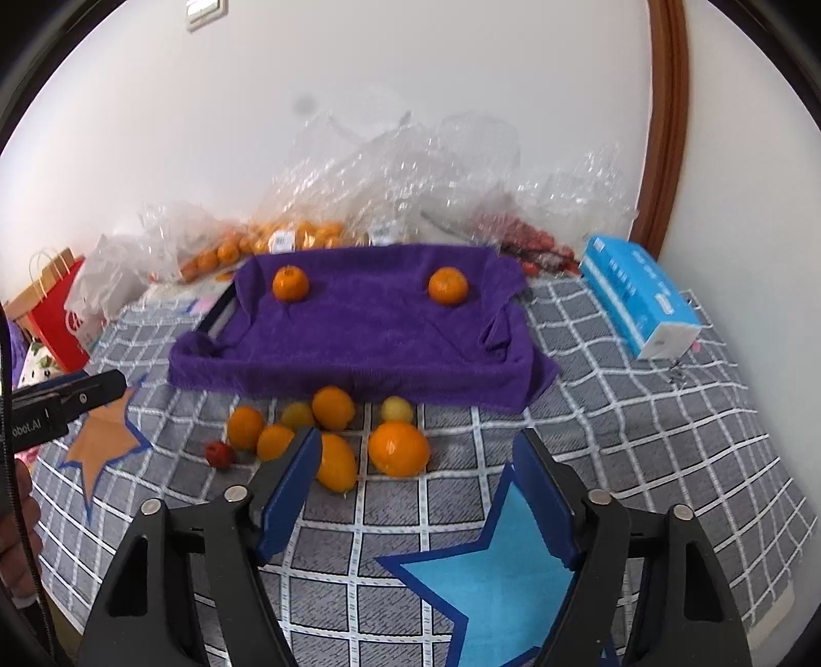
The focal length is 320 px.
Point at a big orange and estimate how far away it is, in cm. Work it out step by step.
Location: (399, 448)
Edges: (367, 449), (430, 449)
Size in the image = 430 − 367 = 63 px
True size ≈ 4.1 cm
Depth = focal length × true size ÷ size in the image = 320 × 4.1 ÷ 63 = 20.8 cm
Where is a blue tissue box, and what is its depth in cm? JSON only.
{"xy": [636, 297], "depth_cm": 25.9}
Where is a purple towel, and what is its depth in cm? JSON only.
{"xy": [370, 334], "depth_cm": 30.9}
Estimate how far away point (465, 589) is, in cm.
14.3
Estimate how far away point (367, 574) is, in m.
0.151
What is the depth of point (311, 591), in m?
0.141
